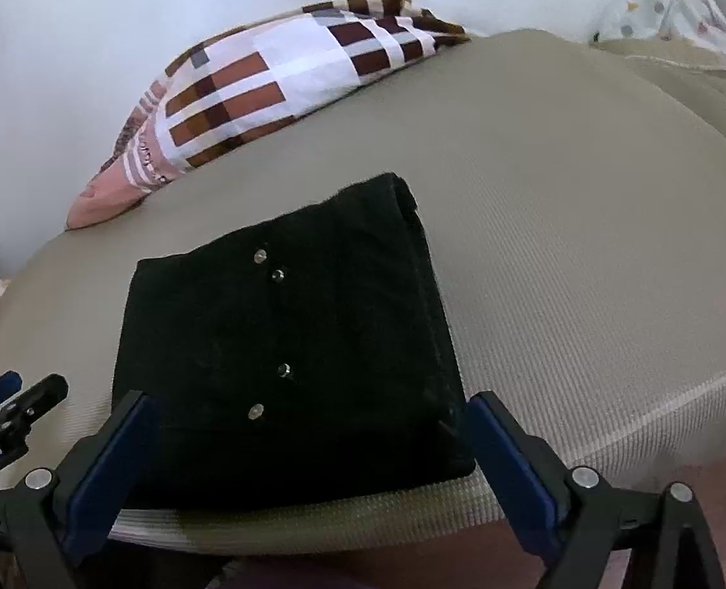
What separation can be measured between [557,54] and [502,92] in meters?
0.15

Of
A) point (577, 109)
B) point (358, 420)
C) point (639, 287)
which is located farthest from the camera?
point (577, 109)

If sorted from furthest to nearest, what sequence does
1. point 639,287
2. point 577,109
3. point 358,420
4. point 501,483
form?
point 577,109
point 639,287
point 358,420
point 501,483

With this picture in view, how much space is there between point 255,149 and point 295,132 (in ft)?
0.20

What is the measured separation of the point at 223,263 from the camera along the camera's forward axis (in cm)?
27.5

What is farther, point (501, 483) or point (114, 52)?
point (114, 52)

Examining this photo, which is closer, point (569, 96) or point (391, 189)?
point (391, 189)

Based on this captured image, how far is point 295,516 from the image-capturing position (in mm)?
184

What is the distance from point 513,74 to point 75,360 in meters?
0.62

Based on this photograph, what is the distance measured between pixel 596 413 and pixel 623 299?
0.07m

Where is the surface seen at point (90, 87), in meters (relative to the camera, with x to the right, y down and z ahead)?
(-0.527, -0.416, 0.565)

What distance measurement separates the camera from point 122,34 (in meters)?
0.51

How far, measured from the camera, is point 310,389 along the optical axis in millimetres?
189

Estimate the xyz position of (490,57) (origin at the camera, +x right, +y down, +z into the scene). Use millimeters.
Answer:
(190, -326, 463)

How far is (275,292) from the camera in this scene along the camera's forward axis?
0.24 m

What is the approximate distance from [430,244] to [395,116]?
228 millimetres

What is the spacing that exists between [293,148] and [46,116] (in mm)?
620

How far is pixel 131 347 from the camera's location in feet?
0.91

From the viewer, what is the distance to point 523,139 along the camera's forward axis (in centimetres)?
32.5

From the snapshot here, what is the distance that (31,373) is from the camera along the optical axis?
374mm

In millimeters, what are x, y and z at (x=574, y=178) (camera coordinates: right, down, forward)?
(172, -90, 274)

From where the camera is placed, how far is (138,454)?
8.8 centimetres
